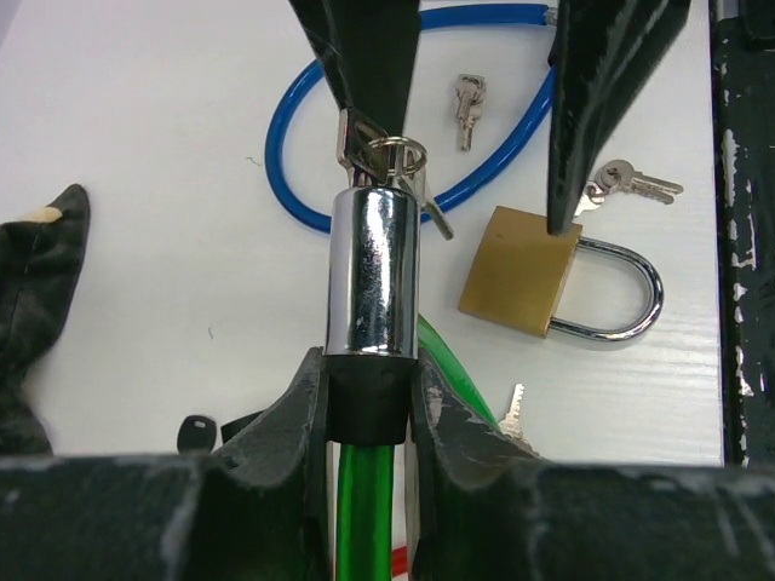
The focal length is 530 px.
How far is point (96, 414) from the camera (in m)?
0.376
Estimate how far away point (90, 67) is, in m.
0.523
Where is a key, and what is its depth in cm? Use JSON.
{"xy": [470, 85], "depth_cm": 35.3}
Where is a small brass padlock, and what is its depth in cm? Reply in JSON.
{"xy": [524, 257], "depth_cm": 28.9}
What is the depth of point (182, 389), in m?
0.359
